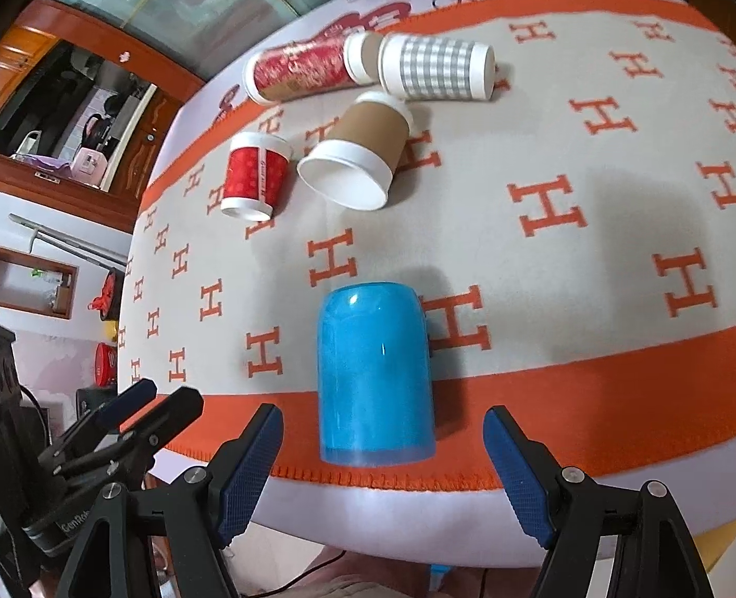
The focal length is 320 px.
<question>Please tell me whether point (342,542) or the glossy blue cup located at (375,373) is farther from the camera.</question>
<answer>point (342,542)</answer>
<question>Please tell me whether point (126,457) or point (289,238) is farther from the camera.</question>
<answer>point (289,238)</answer>
<question>Please tell me whether point (421,348) or point (235,530) is farther from the camera.</question>
<answer>point (421,348)</answer>
<question>Please tell me whether point (229,165) or point (586,154) is farther from the camera.</question>
<answer>point (229,165)</answer>
<question>distance point (289,238) and the glossy blue cup located at (375,373)</question>
<answer>around 0.187 metres</answer>
<question>I'd like to know the distance between point (586,154) and point (421,348).</question>
<answer>around 0.197 metres</answer>
